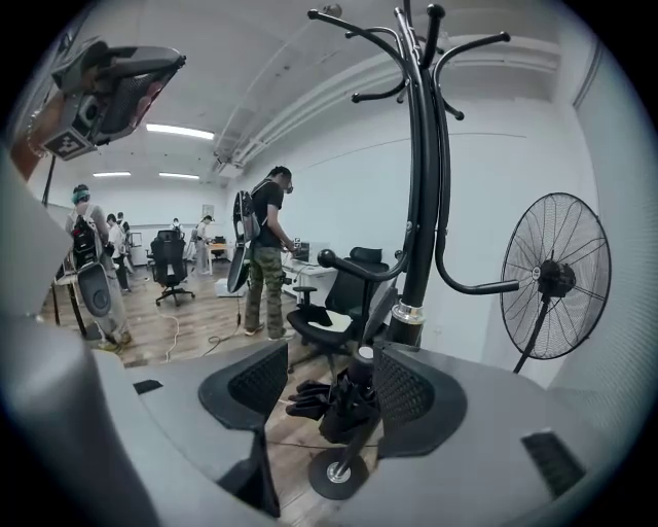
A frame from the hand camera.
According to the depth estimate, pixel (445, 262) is 1103 millimeters from the camera.
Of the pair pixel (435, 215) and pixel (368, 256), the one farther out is pixel (368, 256).
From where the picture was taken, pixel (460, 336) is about 1024 millimeters away.
